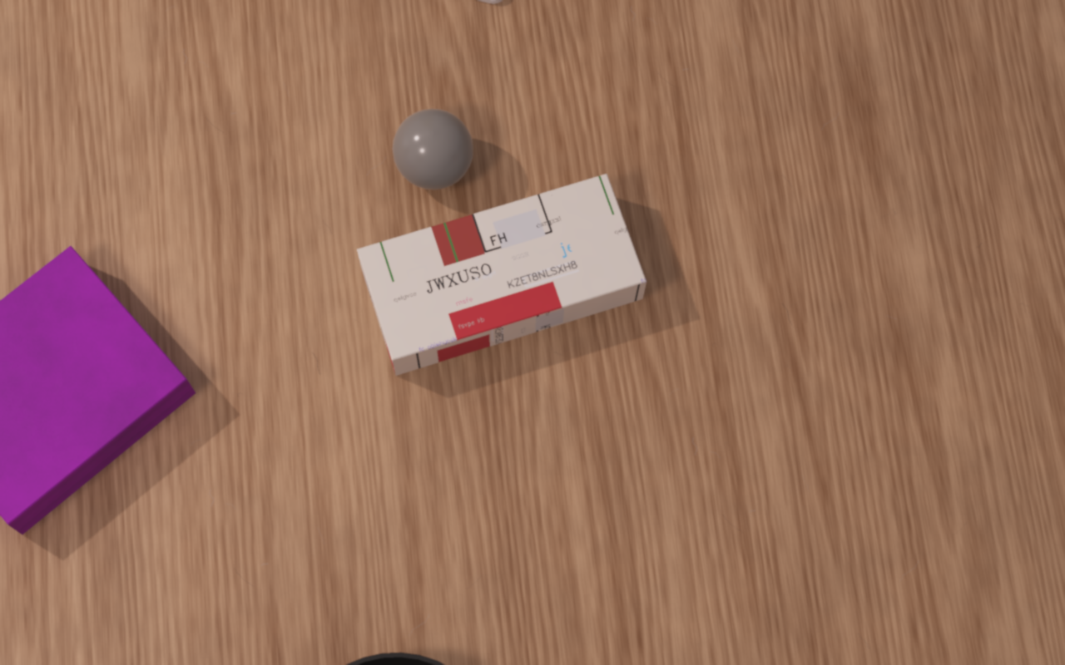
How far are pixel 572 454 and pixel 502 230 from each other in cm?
16.1

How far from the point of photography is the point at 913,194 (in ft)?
4.158

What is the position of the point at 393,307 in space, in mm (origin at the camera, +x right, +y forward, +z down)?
(-94, 1196, -17)

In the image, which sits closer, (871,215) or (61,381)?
(61,381)

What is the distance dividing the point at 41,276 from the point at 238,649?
0.287 meters

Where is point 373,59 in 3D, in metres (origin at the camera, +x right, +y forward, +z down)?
(-0.117, 1.293, -0.200)

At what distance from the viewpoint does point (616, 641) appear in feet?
3.842

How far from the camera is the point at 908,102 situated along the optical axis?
4.227 ft

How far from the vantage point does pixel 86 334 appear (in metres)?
1.190

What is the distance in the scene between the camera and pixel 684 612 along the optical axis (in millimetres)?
1177

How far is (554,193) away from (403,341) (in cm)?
14.8

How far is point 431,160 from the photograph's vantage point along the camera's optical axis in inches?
47.87

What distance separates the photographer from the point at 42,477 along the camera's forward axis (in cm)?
116.1

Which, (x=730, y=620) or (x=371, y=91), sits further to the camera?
(x=371, y=91)

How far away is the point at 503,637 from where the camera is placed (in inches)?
46.09

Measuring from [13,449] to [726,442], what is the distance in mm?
478

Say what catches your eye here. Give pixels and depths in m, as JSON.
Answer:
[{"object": "box", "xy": [72, 386], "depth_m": 1.179}]
